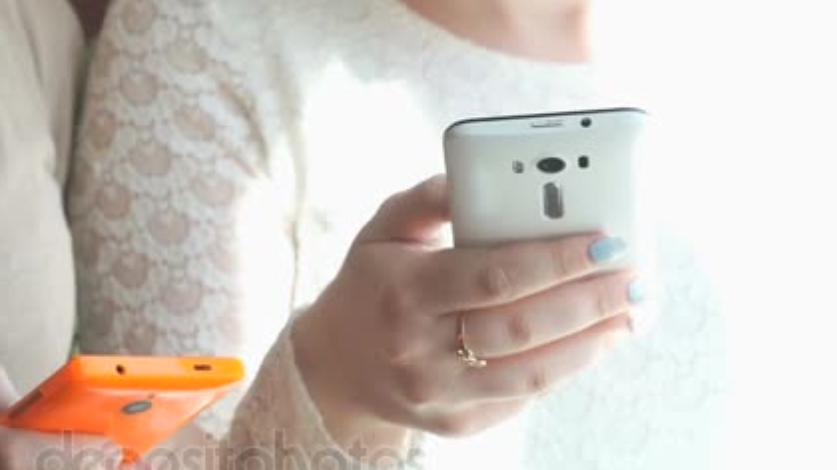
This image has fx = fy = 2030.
Say the depth of the white smartphone located at [547, 176].
Approximately 763 mm.

What's the distance from my viewpoint to the orange smartphone located at [126, 397]?
Approximately 721 mm.

